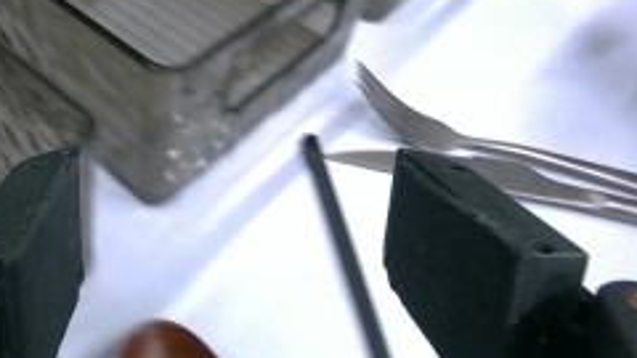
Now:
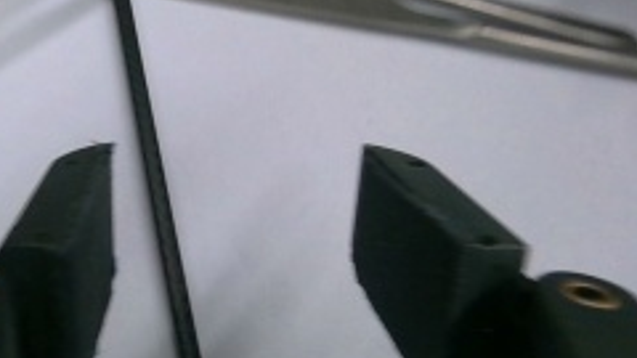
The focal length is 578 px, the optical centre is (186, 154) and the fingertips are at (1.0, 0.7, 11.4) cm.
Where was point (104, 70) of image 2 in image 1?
[317, 235]
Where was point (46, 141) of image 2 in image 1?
[286, 301]
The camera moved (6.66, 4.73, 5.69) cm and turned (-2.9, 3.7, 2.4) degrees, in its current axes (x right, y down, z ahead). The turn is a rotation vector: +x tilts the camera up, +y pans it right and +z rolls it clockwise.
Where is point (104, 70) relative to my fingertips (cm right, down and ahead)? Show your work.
Match in image 1: (317, 235)
Lens distortion: small
Without the rotation = (317, 235) rotated by (2.9, -3.7, -2.4) degrees = (280, 200)
Parallax in x = 280 - 104 = 176 px
Pixels from centre = 280 - 186 = 94 px
Depth = (focal length * move right - pixels from centre * move ahead) / parallax = (578 * 6.66 - 94 * 5.69) / 176 = (3849.48 - 534.86) / 176 = 3314.62 / 176 = 18.8 cm
Right of the camera = (x - centre x) * depth / focal length = (104 - 186) * 18.8 / 578 = -2.7 cm
Down from the camera = (y - centre y) * depth / focal length = (70 - 154) * 18.8 / 578 = -2.7 cm
From the fingertips = (right, down, depth) - fingertips = (-2.7, -2.7, 18.8) - (1.0, 0.7, 11.4) = (-3.7, -3.4, 7.4) cm
Would the fingertips close on that exact spot? no
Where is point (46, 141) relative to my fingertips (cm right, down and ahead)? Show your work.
Match in image 1: (286, 301)
Lens distortion: small
Without the rotation = (286, 301) rotated by (2.9, -3.7, -2.4) degrees = (252, 266)
Parallax in x = 252 - 46 = 206 px
Pixels from centre = 252 - 186 = 66 px
Depth = (focal length * move right - pixels from centre * move ahead) / parallax = (578 * 6.66 - 66 * 5.69) / 206 = (3849.48 - 375.54) / 206 = 3473.94 / 206 = 16.9 cm
Right of the camera = (x - centre x) * depth / focal length = (46 - 186) * 16.9 / 578 = -4.1 cm
Down from the camera = (y - centre y) * depth / focal length = (141 - 154) * 16.9 / 578 = -0.4 cm
From the fingertips = (right, down, depth) - fingertips = (-4.1, -0.4, 16.9) - (1.0, 0.7, 11.4) = (-5.1, -1.1, 5.5) cm
Would the fingertips close on that exact spot? no
